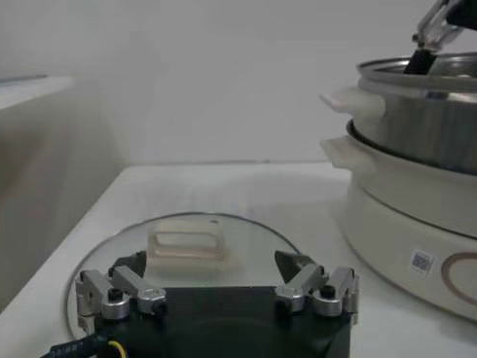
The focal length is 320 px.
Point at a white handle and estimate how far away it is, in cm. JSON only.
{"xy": [352, 101], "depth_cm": 31.6}
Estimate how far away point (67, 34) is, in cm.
64.0
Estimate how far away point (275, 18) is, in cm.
58.8
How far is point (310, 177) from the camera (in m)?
0.611
